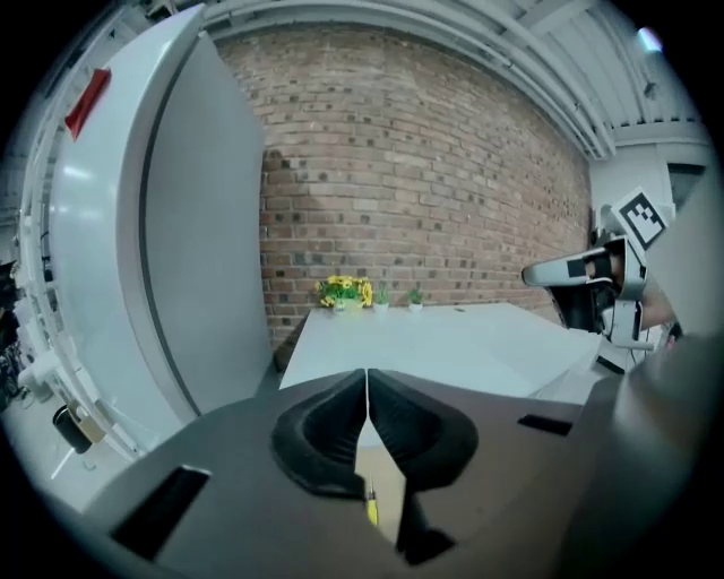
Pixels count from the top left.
3D distance between point column 444, row 322 and point column 387, row 187: 63.1 centimeters
point column 307, row 209 distance to camera: 65.4 centimeters
point column 336, row 262 observed depth: 73.1 centimeters
point column 382, row 247 depth: 74.4 centimeters
point column 387, row 187 z distance from camera: 67.7 centimeters
closest to lens, point column 358, row 360 or point column 405, row 245: point column 358, row 360
depth to point column 444, row 322: 66.6 centimeters
Euclidean point column 307, row 209–point column 405, row 245: 45.9 centimeters
